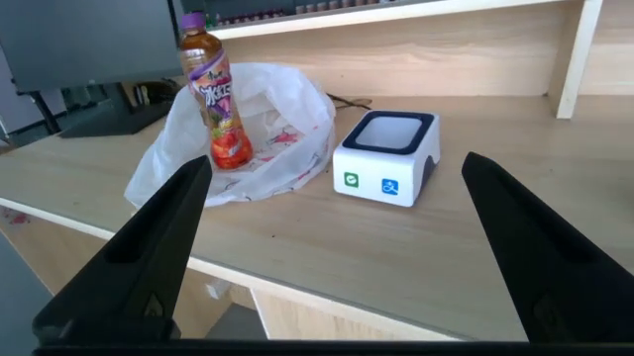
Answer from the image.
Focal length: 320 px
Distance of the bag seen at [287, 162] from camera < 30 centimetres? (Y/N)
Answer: N
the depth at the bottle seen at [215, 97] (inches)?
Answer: Roughly 17.9 inches
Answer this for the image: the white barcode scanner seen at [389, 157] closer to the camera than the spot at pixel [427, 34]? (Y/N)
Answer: Y
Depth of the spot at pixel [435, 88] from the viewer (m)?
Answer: Roughly 0.637 metres
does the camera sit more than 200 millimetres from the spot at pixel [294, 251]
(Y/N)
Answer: Y
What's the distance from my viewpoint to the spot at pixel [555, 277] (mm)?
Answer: Roughly 76 millimetres
